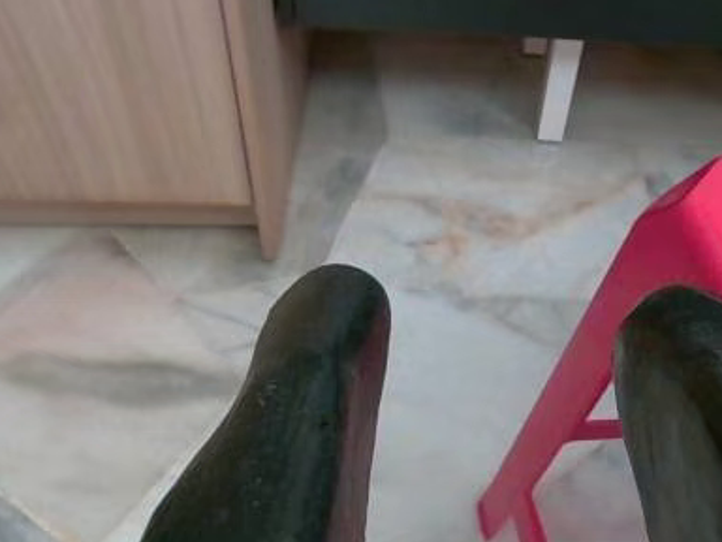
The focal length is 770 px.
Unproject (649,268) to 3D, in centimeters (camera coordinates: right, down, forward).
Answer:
(14.8, -0.1, 37.8)

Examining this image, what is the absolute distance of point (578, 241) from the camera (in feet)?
3.118

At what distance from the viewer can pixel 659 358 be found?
85 mm

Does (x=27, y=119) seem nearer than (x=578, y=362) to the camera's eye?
No

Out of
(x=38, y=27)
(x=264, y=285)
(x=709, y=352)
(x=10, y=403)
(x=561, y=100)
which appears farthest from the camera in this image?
(x=561, y=100)

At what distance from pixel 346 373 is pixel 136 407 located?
0.762 meters

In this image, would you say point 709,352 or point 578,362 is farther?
point 578,362

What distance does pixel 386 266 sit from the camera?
36.39 inches

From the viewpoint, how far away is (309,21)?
88.0 cm

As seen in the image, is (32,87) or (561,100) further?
(561,100)

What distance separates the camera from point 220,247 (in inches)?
37.20

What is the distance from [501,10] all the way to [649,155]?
361 millimetres

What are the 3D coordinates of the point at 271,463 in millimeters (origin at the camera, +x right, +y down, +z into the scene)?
(-7, 16, 63)

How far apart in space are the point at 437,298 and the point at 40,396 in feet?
1.418

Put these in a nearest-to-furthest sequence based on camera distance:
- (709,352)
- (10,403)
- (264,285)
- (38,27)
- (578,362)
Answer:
(709,352)
(578,362)
(38,27)
(10,403)
(264,285)

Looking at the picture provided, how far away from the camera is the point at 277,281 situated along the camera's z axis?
907 mm

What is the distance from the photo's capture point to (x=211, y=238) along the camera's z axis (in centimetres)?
95.5

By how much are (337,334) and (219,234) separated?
89.3 centimetres

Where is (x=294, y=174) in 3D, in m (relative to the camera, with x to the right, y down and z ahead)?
(-0.089, -0.129, 1.035)

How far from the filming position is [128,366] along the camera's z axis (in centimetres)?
82.9

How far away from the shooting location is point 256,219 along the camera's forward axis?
875 millimetres

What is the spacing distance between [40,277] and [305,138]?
15.39 inches

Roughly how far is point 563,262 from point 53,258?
610 mm
